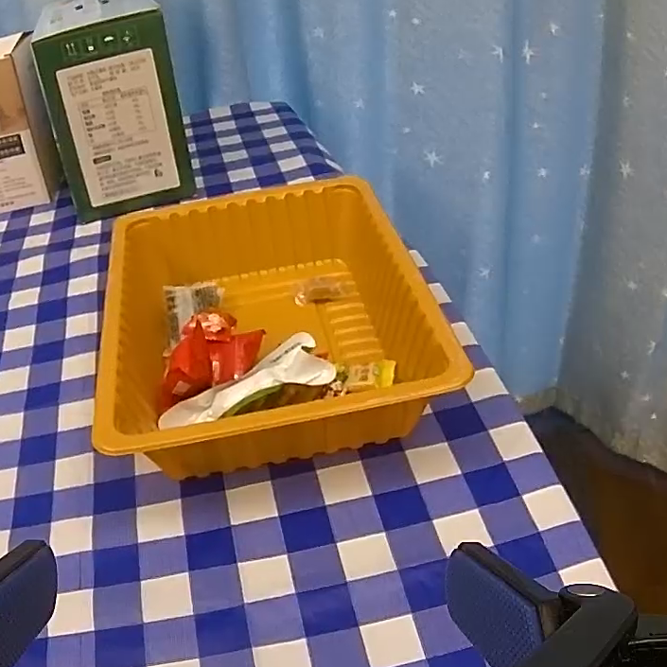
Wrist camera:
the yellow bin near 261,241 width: 21.3 centimeters
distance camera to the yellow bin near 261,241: 58.1 centimeters
